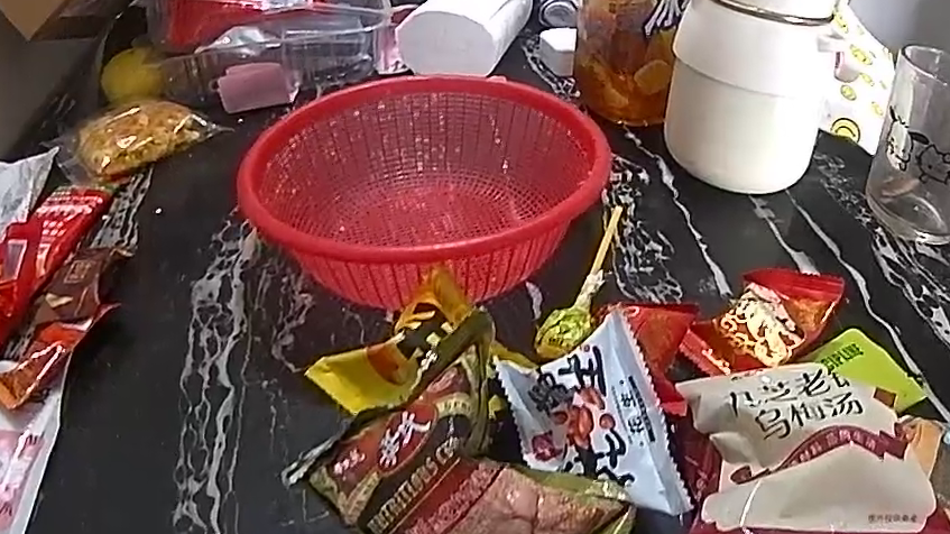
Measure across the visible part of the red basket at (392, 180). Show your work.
Actual size ~ 16.4 cm
Edge pixels: (240, 208), (609, 172)
Size in pixels = sqrt((609 - 240)**2 + (208 - 172)**2) = 371 px
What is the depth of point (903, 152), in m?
0.358
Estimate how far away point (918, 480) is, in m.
0.202
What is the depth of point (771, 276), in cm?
32.2
